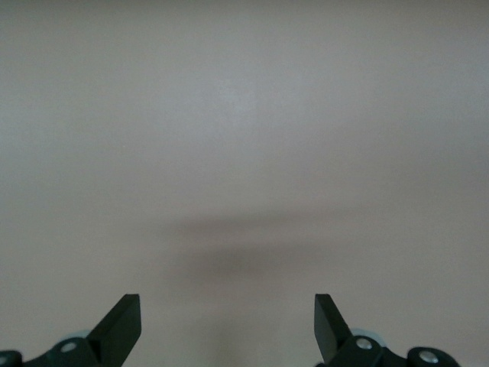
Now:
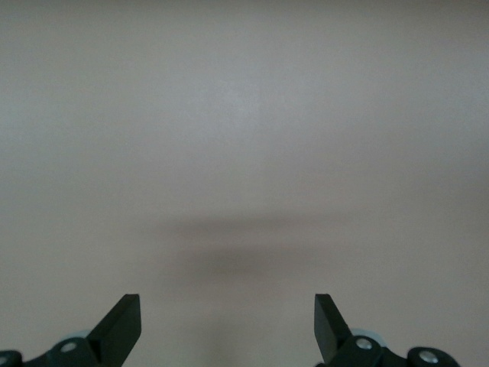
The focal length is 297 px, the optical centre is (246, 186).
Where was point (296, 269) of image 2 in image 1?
[298, 267]
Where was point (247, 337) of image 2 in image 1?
[250, 337]
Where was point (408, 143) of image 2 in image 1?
[407, 137]
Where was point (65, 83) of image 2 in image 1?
[60, 86]
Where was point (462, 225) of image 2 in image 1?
[464, 218]
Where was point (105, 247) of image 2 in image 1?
[104, 250]
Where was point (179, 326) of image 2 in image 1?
[182, 327]
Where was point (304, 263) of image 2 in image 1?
[305, 261]
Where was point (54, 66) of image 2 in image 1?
[48, 69]
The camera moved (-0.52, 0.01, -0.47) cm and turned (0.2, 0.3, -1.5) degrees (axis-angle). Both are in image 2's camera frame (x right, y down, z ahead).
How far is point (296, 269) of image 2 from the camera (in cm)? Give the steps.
Same point in image 1: (298, 267)
Lens distortion: small
With the camera's turn undone = (298, 267) rotated by (-0.2, -0.3, 1.5) degrees = (294, 269)
Disparity in x = 294 - 296 = -2 px, too small to triangulate
Estimated depth ≈ 62.6 cm
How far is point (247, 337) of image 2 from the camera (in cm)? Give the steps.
Same point in image 1: (250, 337)
Lens distortion: small
With the camera's turn undone = (250, 337) rotated by (-0.2, -0.3, 1.5) degrees = (244, 338)
Disparity in x = 244 - 247 = -3 px, too small to triangulate
Estimated depth ≈ 64.5 cm
